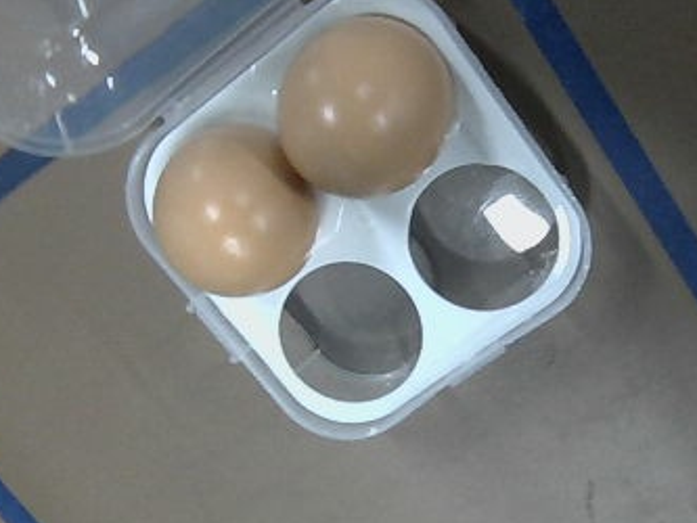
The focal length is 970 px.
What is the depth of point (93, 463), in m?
0.32
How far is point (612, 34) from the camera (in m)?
0.27
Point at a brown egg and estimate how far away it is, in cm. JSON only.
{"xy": [367, 91], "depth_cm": 22.4}
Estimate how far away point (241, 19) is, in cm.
27.2
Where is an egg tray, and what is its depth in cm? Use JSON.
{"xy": [425, 277], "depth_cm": 26.6}
